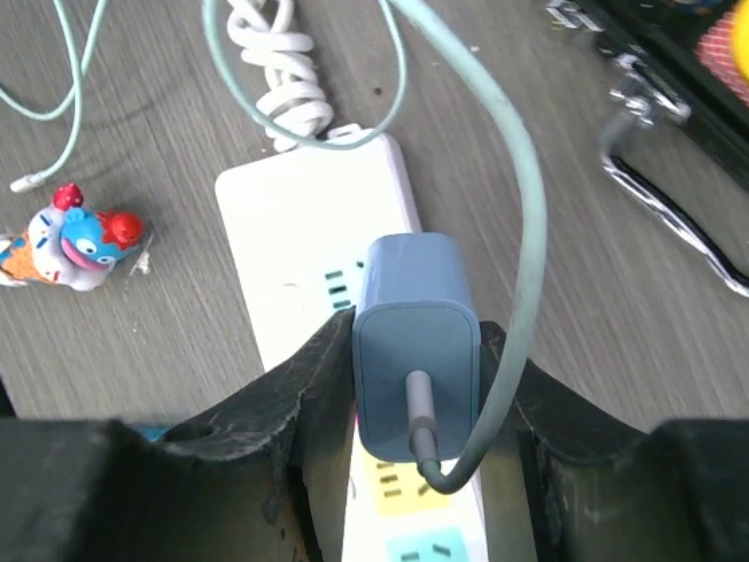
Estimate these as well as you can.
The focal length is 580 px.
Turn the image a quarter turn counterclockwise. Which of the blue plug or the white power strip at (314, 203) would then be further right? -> The blue plug.
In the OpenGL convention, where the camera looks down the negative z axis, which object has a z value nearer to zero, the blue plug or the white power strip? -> The blue plug.
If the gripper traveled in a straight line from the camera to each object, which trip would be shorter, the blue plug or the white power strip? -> The blue plug.
